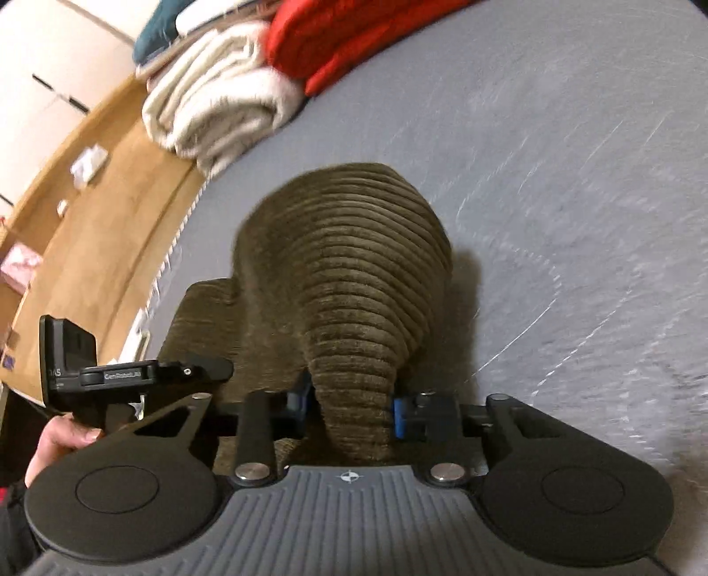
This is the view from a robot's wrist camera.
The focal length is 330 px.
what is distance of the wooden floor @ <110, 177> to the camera 0.877 m
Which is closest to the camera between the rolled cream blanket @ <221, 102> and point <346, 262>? Point <346, 262>
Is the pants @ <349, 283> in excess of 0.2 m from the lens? No
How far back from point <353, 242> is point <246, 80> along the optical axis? 0.602 m
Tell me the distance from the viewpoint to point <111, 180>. 0.878 m
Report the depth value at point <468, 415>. 0.086 m
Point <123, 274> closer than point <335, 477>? No
